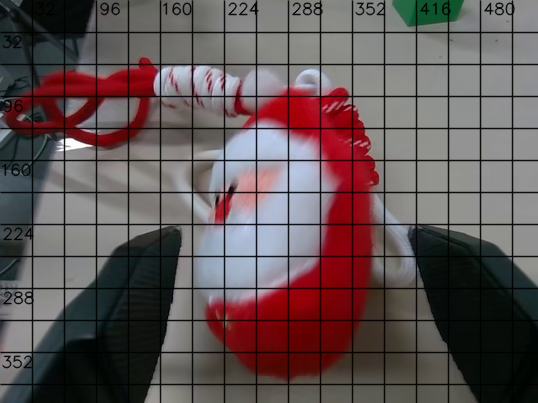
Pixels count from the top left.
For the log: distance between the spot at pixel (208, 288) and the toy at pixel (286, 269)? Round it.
2 centimeters
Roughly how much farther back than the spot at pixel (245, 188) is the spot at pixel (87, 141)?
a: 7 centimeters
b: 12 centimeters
a
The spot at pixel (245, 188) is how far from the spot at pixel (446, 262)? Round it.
5 centimeters
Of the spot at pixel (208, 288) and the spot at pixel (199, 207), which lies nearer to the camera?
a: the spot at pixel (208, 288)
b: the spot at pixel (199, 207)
a
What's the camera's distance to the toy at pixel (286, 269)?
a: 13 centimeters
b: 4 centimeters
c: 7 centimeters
c
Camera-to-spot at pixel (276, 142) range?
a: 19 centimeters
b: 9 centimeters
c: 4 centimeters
b
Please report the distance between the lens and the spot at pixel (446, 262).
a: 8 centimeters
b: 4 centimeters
a
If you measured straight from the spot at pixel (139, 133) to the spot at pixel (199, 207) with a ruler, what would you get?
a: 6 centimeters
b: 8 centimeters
a
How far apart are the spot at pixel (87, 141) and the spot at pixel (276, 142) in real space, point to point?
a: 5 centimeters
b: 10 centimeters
b
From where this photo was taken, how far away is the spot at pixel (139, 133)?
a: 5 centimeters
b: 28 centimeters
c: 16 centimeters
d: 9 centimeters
c
